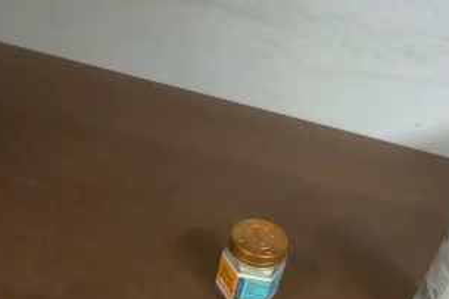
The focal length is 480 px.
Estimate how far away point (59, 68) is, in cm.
61.8
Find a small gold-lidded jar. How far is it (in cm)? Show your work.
Position in the image: (252, 264)
Edge pixels: (222, 254), (281, 272)
Span in the image = sqrt((281 - 222)**2 + (272 - 254)**2) = 62 px
Actual span ~ 4.0 cm
Depth = focal length * actual span / span in the image = 480 * 4.0 / 62 = 31.0 cm
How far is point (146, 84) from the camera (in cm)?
62.5
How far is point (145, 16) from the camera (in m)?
0.60
